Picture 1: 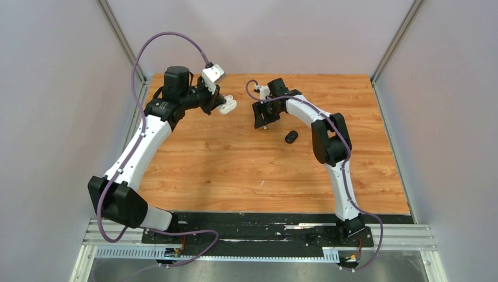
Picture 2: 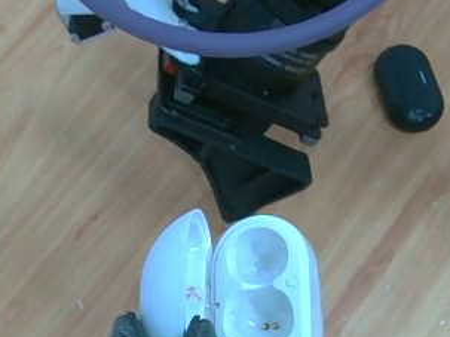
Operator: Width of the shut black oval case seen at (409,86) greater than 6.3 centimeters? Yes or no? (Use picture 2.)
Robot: no
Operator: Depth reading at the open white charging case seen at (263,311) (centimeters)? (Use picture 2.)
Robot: Its depth is about 14 centimeters.
